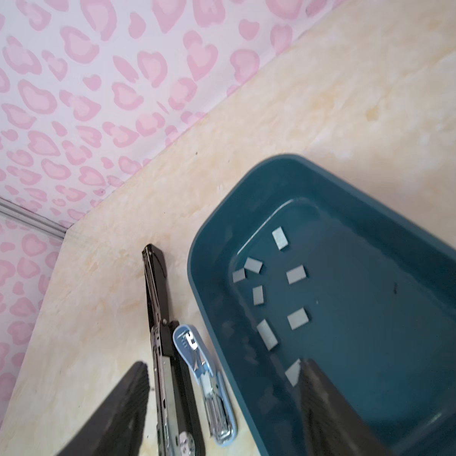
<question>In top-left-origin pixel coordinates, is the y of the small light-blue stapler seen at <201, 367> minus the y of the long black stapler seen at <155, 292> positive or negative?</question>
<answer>positive</answer>
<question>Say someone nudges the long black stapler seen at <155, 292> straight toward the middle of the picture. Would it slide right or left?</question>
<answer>right</answer>
